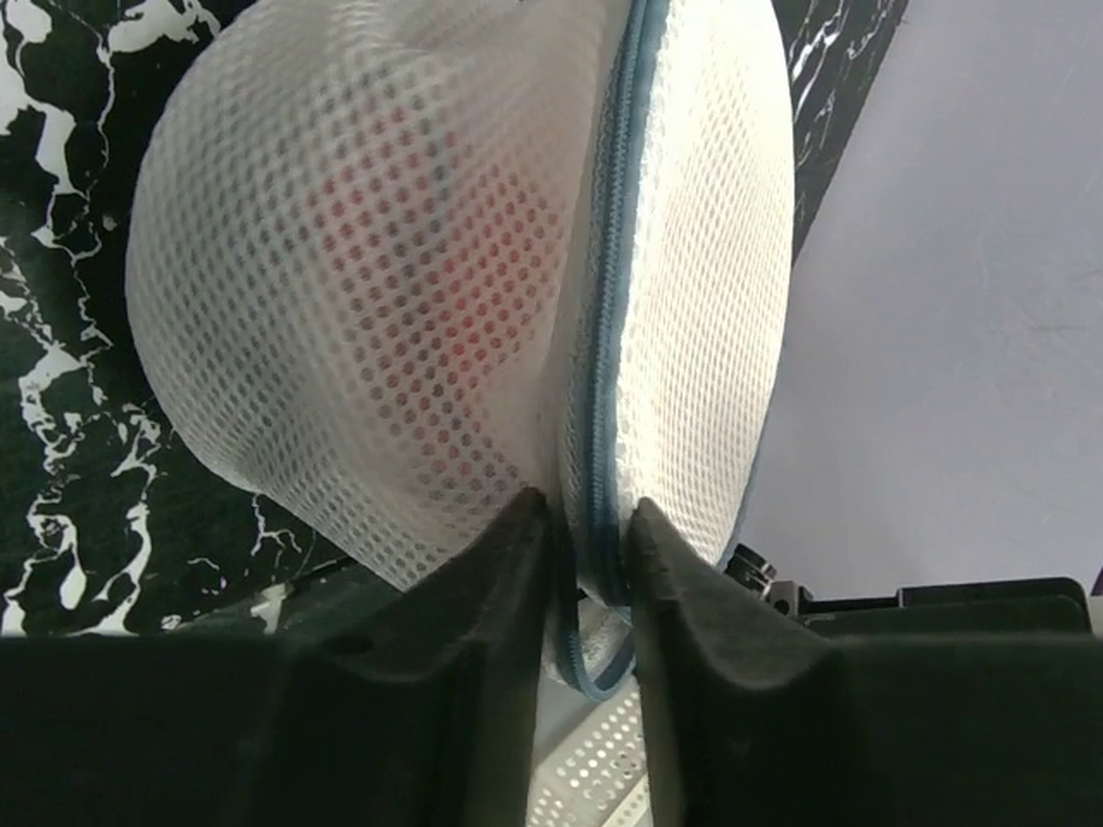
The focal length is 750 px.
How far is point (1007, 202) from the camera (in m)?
0.548
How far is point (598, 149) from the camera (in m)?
0.113
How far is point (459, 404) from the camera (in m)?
0.138
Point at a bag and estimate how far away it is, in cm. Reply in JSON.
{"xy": [461, 240], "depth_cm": 13.1}
